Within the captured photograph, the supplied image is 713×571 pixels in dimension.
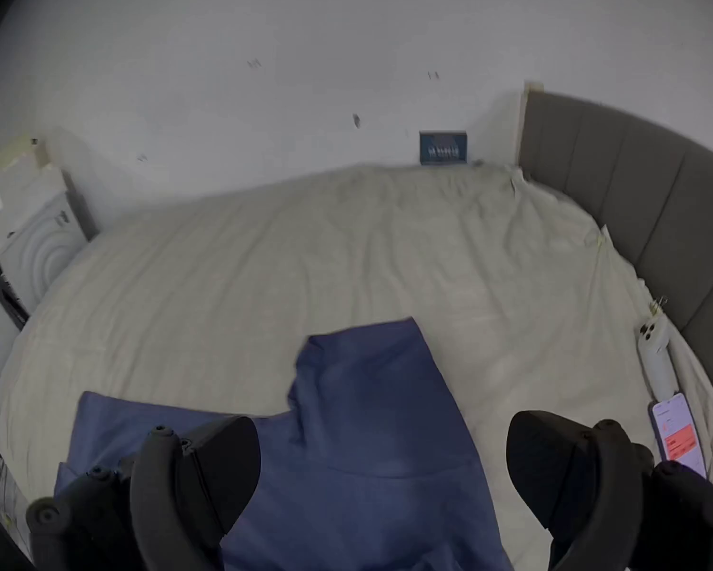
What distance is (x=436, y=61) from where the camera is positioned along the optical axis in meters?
0.675

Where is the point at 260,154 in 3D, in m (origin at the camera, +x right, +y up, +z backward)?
(-0.378, 0.497, -0.927)

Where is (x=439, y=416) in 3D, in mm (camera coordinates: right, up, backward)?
(85, -140, -257)

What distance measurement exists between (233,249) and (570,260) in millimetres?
696

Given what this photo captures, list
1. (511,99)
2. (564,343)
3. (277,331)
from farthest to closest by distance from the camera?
(511,99), (277,331), (564,343)

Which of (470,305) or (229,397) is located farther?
(470,305)

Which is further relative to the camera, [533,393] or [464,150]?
[464,150]

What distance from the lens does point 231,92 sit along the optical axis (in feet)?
2.501

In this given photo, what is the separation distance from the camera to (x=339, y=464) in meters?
0.240

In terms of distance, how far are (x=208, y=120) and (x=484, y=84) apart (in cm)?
101.8

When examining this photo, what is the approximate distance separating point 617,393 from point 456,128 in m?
0.937

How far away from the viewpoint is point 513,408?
244 millimetres

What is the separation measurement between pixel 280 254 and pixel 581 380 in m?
0.544

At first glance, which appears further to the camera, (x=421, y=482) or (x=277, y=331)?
(x=277, y=331)

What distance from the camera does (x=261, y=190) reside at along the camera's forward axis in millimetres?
875

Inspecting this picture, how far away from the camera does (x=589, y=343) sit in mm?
268

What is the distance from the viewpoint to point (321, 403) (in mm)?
288

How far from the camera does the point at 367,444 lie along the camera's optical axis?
251 mm

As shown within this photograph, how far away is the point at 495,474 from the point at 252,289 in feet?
1.474

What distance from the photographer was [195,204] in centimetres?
92.1

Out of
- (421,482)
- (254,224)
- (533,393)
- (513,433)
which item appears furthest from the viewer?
(254,224)

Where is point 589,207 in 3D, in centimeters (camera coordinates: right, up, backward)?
(51.8, 18.1, -43.8)

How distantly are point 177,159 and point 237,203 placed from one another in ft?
1.555
